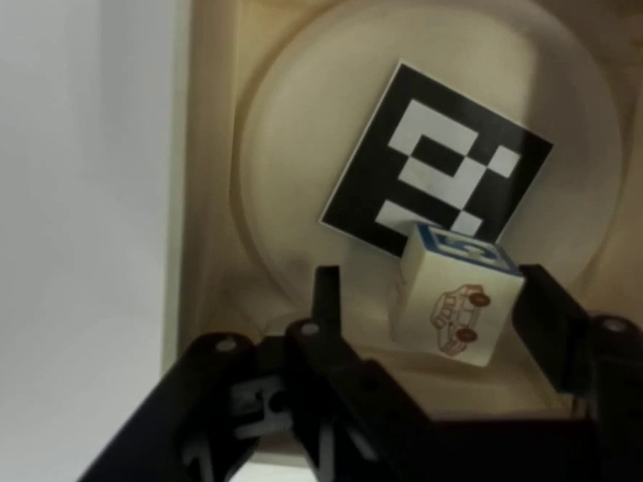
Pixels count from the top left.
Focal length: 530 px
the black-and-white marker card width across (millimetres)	53
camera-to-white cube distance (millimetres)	140
